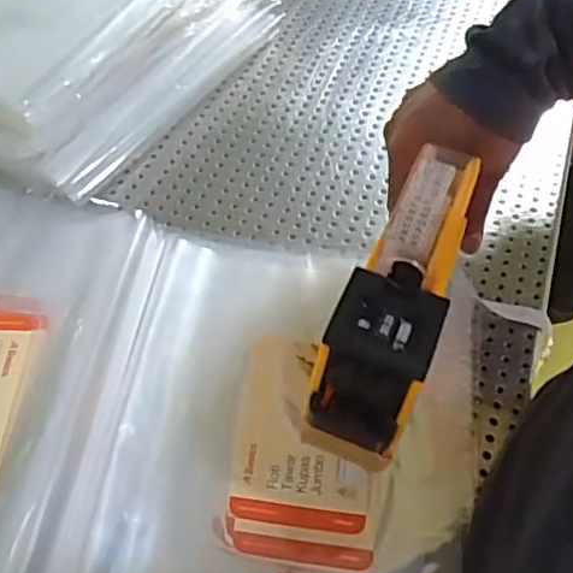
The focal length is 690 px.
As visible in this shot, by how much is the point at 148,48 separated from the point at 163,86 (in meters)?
0.03

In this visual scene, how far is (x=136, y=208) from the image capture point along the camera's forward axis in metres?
0.57

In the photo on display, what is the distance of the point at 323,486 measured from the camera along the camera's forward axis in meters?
0.44

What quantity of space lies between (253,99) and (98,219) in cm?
20.6

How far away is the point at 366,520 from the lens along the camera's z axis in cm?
42.7

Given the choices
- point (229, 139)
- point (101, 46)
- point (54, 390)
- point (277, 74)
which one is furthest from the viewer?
point (277, 74)

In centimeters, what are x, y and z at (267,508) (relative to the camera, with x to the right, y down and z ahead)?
(-1.2, 13.7, 42.9)

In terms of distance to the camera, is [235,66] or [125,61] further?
[235,66]

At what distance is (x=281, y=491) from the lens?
436 millimetres

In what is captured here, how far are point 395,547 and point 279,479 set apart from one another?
0.08 metres

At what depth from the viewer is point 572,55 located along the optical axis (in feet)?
1.28

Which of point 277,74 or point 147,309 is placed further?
point 277,74

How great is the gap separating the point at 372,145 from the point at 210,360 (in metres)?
0.27

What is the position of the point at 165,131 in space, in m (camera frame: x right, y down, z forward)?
(-0.109, -0.140, 0.618)

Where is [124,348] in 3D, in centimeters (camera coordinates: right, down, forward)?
(-11.3, 4.3, 48.0)

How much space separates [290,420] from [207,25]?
381 mm

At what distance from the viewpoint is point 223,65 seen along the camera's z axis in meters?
0.66

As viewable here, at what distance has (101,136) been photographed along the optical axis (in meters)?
0.56

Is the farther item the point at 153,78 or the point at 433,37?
the point at 433,37

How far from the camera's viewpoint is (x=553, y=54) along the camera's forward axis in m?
0.39

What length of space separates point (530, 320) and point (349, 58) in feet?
1.13

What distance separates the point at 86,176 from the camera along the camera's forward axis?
560mm

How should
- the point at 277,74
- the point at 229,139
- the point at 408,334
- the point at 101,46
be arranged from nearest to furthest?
the point at 408,334
the point at 101,46
the point at 229,139
the point at 277,74
